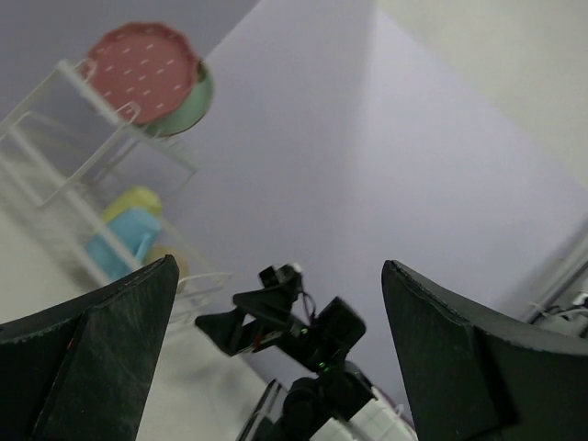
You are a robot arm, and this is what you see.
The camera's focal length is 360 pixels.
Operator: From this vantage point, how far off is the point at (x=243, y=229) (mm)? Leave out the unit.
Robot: 912
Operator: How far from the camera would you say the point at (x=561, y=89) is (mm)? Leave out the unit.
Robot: 881
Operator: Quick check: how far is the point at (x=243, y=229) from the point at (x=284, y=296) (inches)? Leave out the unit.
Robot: 16.6
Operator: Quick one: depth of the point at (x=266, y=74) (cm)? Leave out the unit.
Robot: 94.6
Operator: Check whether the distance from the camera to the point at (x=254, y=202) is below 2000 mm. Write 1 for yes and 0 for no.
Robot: 1
